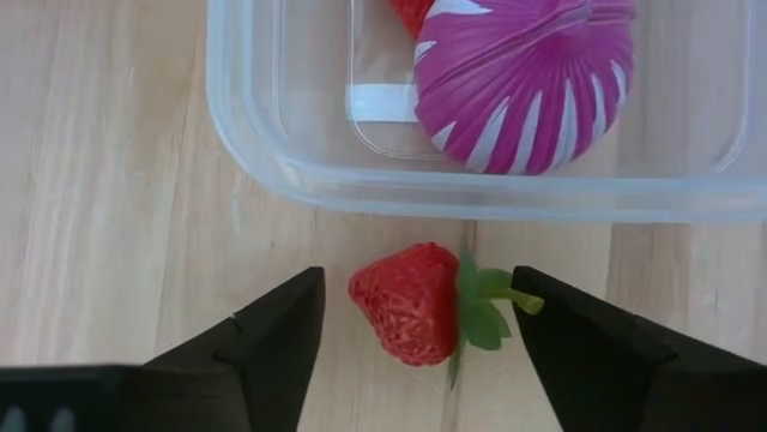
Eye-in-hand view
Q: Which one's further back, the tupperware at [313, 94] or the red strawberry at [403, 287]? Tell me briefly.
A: The tupperware is the farther one.
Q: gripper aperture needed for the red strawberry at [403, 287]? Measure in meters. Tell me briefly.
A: Maybe 0.024 m.
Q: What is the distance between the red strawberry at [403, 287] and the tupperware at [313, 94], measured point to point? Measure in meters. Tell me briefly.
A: roughly 0.071 m
